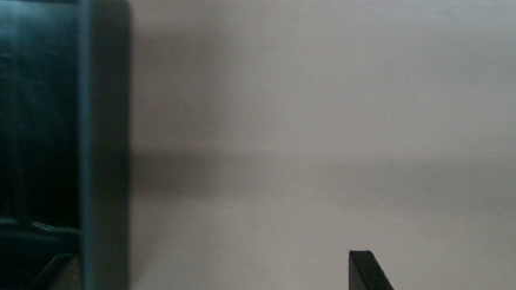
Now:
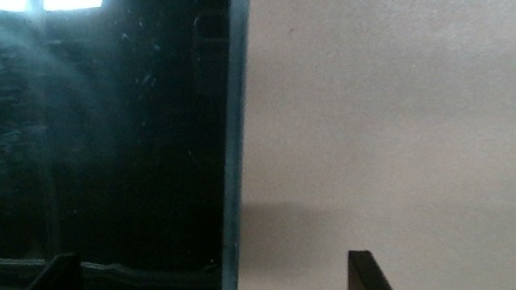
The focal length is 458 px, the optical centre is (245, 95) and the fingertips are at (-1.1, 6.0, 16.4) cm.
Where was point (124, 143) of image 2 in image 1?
[55, 124]
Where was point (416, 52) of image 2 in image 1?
[263, 57]
